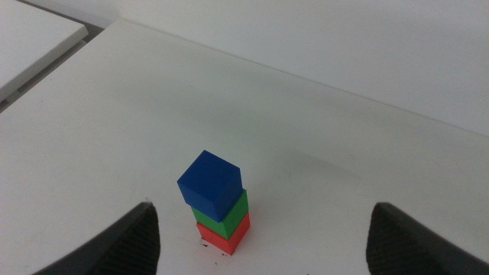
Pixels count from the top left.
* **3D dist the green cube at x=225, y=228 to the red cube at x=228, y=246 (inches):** 2
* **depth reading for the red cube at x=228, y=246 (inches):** 17
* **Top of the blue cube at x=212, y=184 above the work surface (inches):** 6
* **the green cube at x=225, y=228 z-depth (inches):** 16
